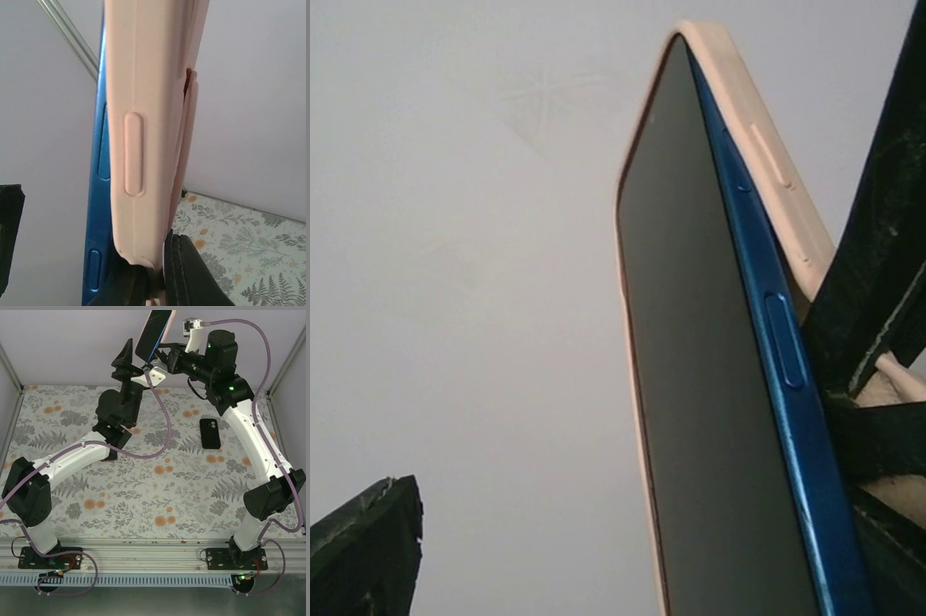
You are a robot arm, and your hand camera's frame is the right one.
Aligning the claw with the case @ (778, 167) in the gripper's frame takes 1 in to the right and 2 in up.
